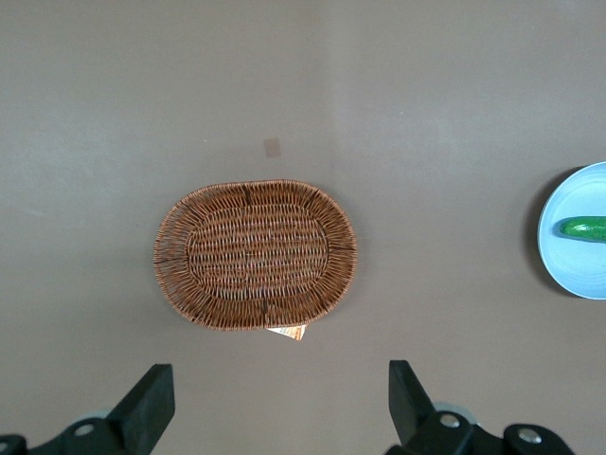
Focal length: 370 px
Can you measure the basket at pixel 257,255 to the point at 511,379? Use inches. 18.8 in
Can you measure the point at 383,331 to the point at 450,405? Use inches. 7.9 in
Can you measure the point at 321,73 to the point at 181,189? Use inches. 10.9 in
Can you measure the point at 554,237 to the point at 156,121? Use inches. 25.5 in
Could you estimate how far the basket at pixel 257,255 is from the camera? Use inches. 22.6 in
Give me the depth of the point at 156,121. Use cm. 55.2 cm
